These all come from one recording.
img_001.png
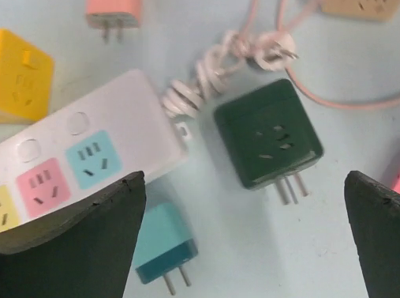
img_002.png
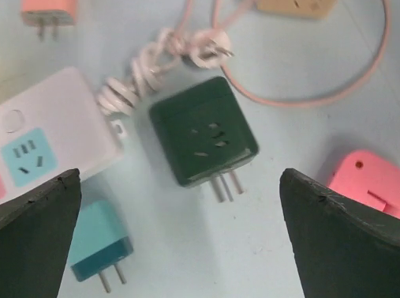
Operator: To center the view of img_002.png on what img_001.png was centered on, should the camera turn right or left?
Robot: Left
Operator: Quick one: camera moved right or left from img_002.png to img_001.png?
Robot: Left
